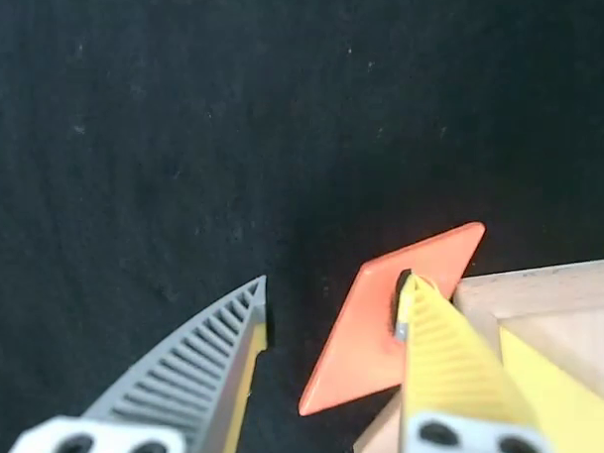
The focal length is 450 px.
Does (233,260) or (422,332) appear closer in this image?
(422,332)

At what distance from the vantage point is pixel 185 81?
120 millimetres

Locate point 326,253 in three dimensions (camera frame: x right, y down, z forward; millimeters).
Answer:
(7, 8, 126)

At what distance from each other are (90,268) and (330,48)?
3.61 inches

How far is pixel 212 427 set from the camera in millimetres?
80

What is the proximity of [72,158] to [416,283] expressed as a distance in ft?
0.331

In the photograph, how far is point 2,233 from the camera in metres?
0.131

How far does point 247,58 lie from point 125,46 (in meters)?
0.033

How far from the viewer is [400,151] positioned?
4.74 inches

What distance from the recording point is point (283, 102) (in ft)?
0.394

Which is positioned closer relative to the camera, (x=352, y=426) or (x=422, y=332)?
(x=422, y=332)

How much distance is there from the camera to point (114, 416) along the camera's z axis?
7.8 cm

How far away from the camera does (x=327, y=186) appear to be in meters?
0.123

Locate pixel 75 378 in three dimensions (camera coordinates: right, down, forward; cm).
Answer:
(-6.9, 4.6, 13.8)

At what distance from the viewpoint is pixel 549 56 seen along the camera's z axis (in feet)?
0.374

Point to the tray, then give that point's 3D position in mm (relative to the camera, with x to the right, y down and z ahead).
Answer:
(543, 286), at (64, 16, 121)

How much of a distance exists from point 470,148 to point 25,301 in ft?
0.443
